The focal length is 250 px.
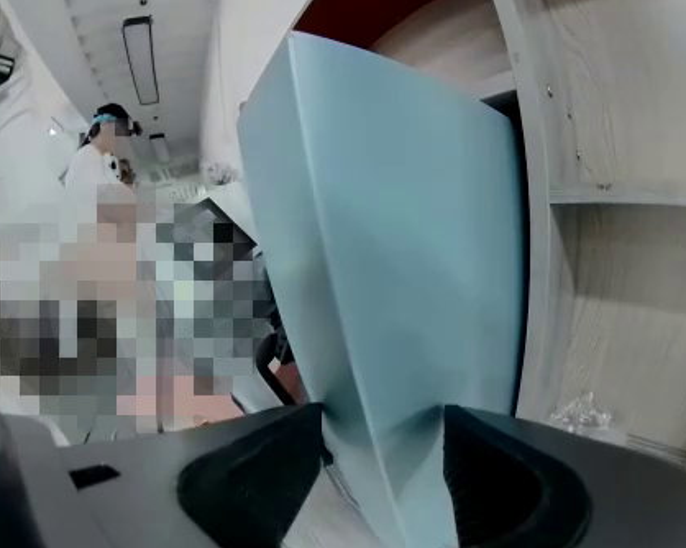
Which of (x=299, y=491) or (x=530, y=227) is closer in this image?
(x=299, y=491)

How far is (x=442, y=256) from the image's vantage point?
83mm

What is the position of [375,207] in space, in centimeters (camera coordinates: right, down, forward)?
(0.9, -1.9, 7.0)

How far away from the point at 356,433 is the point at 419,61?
39.4 cm

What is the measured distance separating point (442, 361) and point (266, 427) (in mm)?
67

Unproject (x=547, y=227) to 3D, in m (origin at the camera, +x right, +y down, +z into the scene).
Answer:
(0.108, -0.027, 0.105)

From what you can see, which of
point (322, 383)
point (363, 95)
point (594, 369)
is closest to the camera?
point (363, 95)

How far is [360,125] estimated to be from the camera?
0.214 feet

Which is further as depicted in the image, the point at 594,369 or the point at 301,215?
the point at 594,369

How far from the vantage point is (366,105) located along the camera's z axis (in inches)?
2.57

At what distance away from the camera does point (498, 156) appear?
0.314 ft

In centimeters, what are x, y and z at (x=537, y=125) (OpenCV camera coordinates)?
(9.7, -8.0, 9.4)

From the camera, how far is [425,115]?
0.247 feet

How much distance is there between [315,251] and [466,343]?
7.2 cm

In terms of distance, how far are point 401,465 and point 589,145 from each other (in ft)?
0.916

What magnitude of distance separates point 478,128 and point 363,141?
0.063m

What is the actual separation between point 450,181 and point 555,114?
4.48 inches

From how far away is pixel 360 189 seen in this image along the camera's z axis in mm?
67

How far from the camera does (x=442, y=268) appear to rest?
0.275 feet

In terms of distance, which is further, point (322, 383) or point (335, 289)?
point (322, 383)

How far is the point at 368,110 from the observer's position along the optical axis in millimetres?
66

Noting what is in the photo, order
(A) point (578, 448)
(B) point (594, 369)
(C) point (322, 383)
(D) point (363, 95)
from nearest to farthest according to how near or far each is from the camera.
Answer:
(A) point (578, 448) → (D) point (363, 95) → (C) point (322, 383) → (B) point (594, 369)

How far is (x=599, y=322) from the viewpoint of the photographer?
16.6 centimetres
